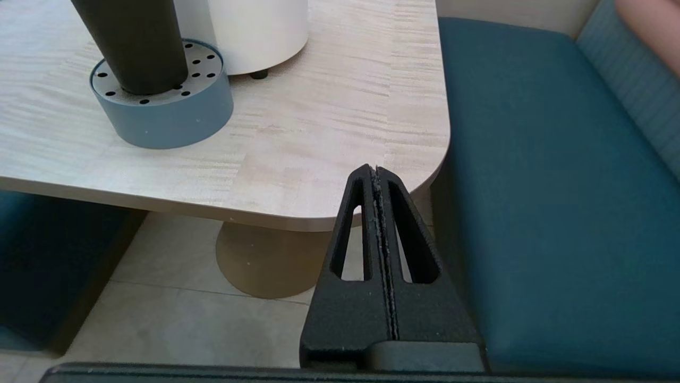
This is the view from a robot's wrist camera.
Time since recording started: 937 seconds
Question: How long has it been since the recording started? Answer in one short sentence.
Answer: It has been 937 seconds since the recording started.

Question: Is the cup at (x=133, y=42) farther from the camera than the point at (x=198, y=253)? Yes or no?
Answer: No

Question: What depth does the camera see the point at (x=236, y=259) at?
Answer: Around 44.1 in

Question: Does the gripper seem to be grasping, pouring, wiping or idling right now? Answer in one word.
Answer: Idling

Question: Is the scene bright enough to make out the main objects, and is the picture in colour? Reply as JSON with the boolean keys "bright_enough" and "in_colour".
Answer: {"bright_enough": true, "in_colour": true}

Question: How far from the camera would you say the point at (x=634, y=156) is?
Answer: Around 31.7 in

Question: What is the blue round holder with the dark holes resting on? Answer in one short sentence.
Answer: It is resting on the pale wood-look table.

